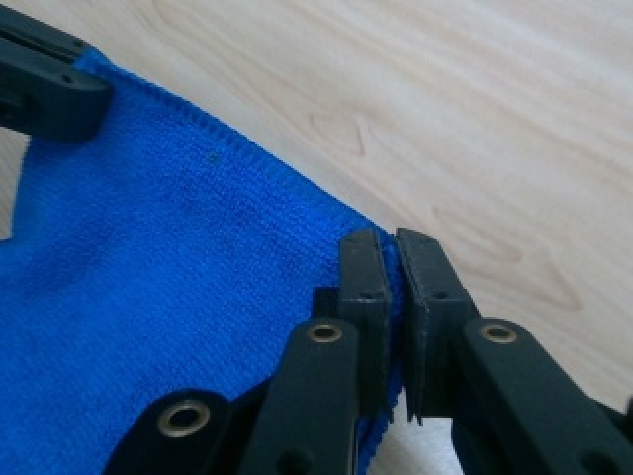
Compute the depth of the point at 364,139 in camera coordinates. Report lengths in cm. Approximately 18.3 centimeters.
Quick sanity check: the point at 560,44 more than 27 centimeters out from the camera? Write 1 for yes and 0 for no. 0
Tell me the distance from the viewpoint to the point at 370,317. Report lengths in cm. Roughly 7.4 centimeters from the viewpoint.
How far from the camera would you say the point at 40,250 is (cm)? About 13.5 centimeters from the camera.
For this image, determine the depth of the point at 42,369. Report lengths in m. Its depth is about 0.115 meters.
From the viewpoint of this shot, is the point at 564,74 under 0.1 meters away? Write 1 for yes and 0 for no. 0
